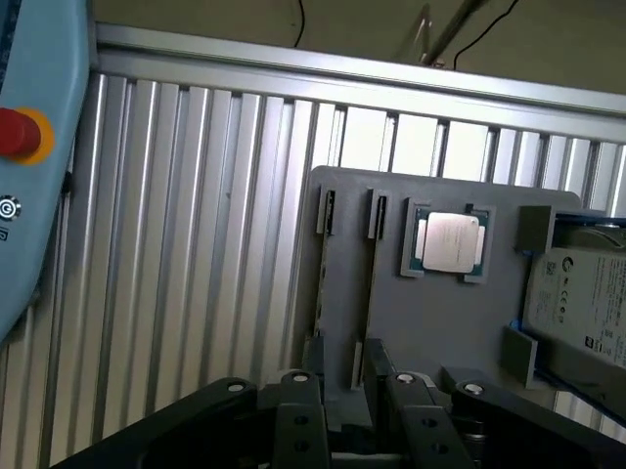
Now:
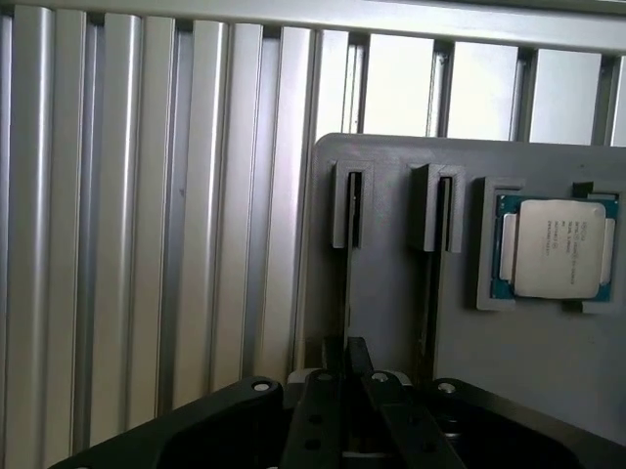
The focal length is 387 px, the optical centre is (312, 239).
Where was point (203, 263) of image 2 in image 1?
[239, 240]
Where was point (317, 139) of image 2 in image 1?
[312, 169]
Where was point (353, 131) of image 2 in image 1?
[335, 165]
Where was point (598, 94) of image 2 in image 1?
[487, 149]
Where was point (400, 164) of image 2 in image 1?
[361, 186]
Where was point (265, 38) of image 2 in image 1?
[285, 104]
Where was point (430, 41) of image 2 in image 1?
[384, 112]
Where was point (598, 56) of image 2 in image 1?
[486, 127]
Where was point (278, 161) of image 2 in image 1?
[288, 181]
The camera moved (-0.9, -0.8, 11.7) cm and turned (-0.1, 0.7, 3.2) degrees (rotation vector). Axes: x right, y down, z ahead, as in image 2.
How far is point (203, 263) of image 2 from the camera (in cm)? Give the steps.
Match in image 1: (239, 240)
Lens distortion: small
With the camera's turn undone = (239, 240) rotated by (0.1, -0.7, -3.2) degrees = (234, 244)
Parallax in x = 234 − 203 = 31 px
Pixels from centre = 234 − 312 = -78 px
Depth = (focal length × move right − pixels from centre × move ahead) / parallax = (387 × (-0.9) − (-78) × 11.7) / 31 = (-348.3 − (-912.6)) / 31 = 564.3 / 31 = 18.2 cm
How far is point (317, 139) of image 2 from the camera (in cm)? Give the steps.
Match in image 1: (312, 169)
Lens distortion: small
With the camera's turn undone = (312, 169) rotated by (0.1, -0.7, -3.2) degrees = (303, 169)
Parallax in y = 169 − 139 = 30 px
Pixels from centre = 169 − 239 = -70 px
Depth = (focal length × move down − pixels from centre × move ahead) / parallax = (387 × (-0.8) − (-70) × 11.7) / 30 = (-309.6 − (-819)) / 30 = 509.4 / 30 = 17.0 cm
